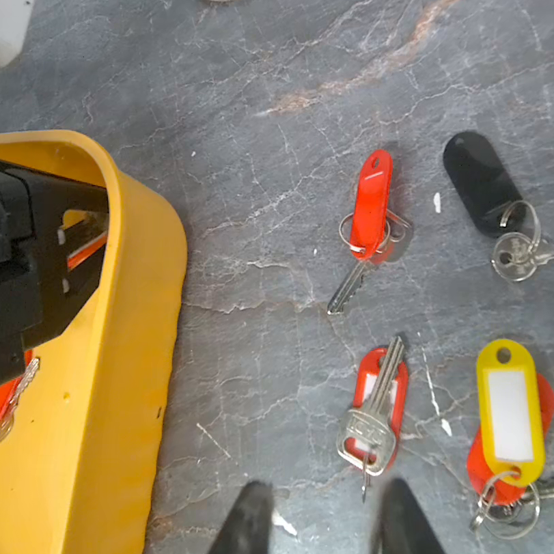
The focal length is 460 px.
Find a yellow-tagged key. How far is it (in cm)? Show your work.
Pixel: (504, 365)
Edges: (480, 415), (539, 409)
Size in pixels = √((539 - 480)² + (415 - 409)²) = 59 px
Real size ≈ 2.2 cm
Distance = focal length · real size / size in pixels = 460 · 2.2 / 59 = 17.2 cm
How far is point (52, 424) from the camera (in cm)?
26.1
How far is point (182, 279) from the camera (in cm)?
24.5
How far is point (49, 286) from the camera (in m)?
0.187
